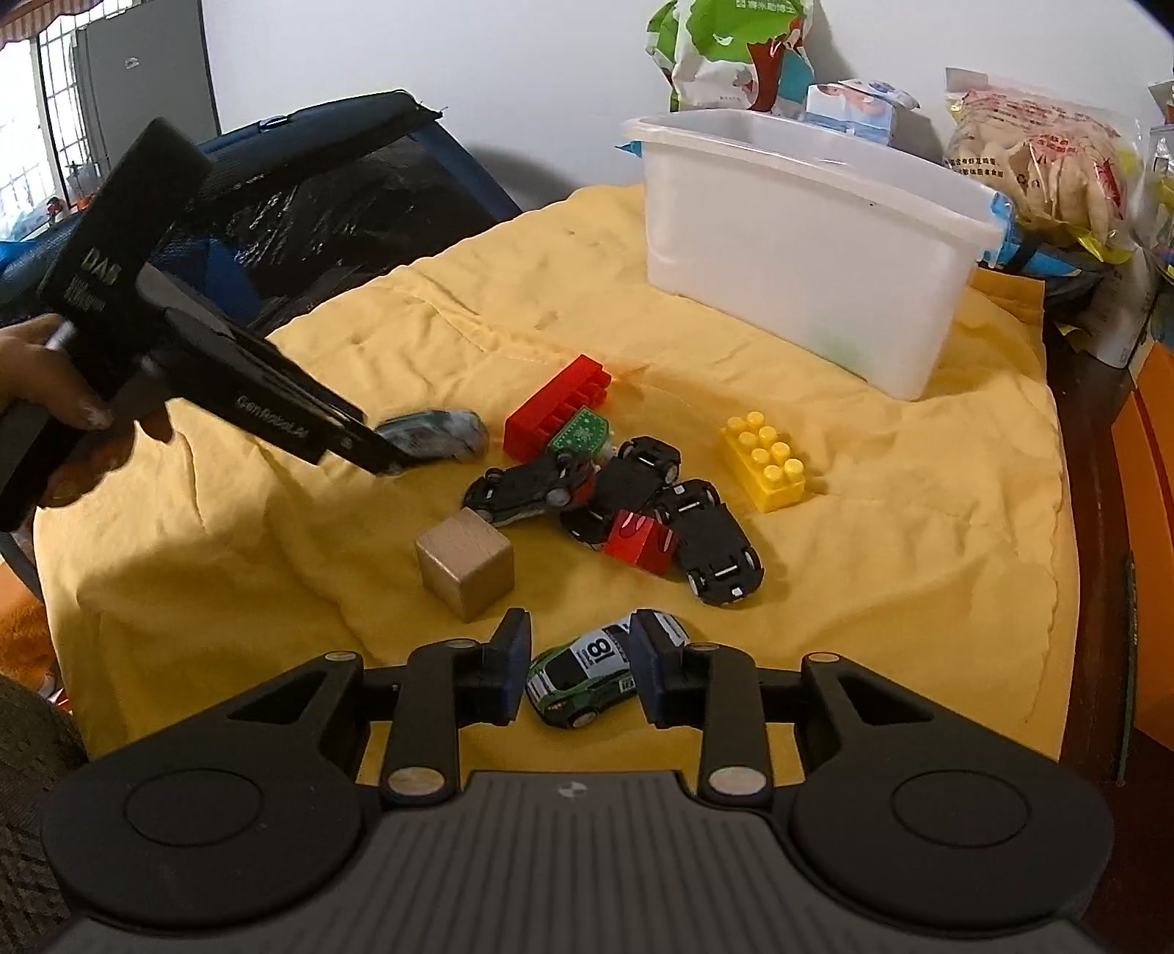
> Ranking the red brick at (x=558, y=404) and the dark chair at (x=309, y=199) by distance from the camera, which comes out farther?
dark chair
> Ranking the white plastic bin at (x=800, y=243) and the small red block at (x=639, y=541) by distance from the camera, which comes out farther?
white plastic bin
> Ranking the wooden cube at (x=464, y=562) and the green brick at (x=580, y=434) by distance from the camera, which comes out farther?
green brick
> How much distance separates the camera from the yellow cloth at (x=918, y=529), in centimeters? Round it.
22
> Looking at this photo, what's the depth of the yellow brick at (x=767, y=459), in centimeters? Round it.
24
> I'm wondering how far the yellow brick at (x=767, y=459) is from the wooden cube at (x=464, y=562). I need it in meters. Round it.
0.14
